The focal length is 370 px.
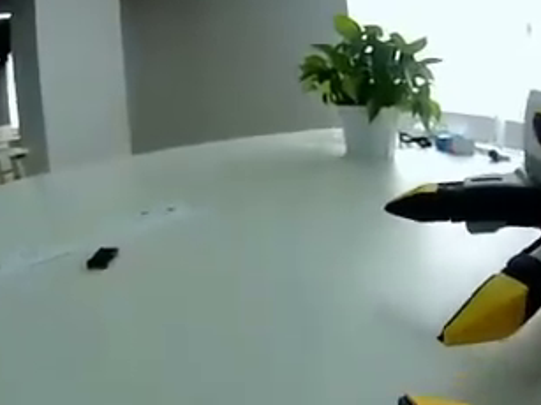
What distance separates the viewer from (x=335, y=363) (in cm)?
19.5

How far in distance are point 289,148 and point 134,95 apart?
287.0cm

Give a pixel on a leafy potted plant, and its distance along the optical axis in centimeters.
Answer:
[372, 81], 80.2 centimeters

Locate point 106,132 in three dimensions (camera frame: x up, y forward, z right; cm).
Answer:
(52.5, 249.0, -116.4)

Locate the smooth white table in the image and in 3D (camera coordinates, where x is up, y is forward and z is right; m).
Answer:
[178, 372], at (-0.092, 0.182, -0.046)

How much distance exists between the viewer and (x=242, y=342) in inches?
8.37

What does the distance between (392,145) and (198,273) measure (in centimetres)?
75.3

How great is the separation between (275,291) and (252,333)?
5.7cm

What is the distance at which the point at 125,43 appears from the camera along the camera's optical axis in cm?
326.8

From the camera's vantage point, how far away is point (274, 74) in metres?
2.584

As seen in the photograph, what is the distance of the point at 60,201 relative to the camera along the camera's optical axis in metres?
0.538

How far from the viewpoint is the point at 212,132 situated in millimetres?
3015

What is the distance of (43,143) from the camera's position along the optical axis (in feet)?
7.160

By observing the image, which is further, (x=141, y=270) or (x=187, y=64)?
(x=187, y=64)

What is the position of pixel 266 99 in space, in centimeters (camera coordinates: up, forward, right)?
(74.8, 266.5, -0.4)

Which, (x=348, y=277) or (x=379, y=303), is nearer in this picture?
(x=379, y=303)

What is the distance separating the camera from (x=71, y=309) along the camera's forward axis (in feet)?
0.773

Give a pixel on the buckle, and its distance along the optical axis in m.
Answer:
(103, 259), 0.310 m

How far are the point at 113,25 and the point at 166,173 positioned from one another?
87.40 inches

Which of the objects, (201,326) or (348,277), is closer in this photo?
(201,326)
